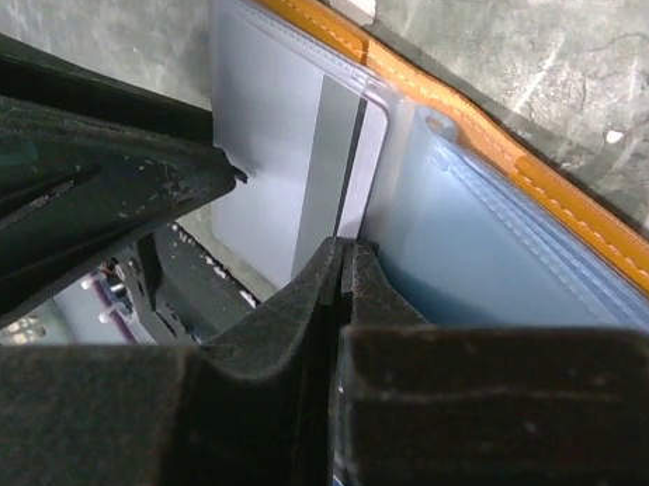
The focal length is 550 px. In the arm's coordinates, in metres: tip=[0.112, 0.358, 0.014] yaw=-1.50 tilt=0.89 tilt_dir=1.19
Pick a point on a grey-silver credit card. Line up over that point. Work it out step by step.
Grey-silver credit card: pixel (299, 111)
Spot straight below the gripper: (369, 239)
Gap right in the image ≈ -0.026 m
Gap up in the image ≈ 0.031 m
Image right, in the arm's axes = (cos(yaw), sin(yaw)) = (cos(-1.50), sin(-1.50)) = (0.071, -0.997)
Image up, in the arm's axes = (-sin(yaw), cos(yaw)) = (0.997, 0.071)
Move = gap right × image right + gap up × image up = -0.026 × (0.071, -0.997) + 0.031 × (0.997, 0.071) = (0.029, 0.028) m
Goal = tip + move = (0.112, 0.358) + (0.029, 0.028) = (0.141, 0.386) m
Distance to move = √(0.029² + 0.028²) = 0.040 m
Lined up already (within 0.02 m)? 0.040 ≥ 0.02, so no
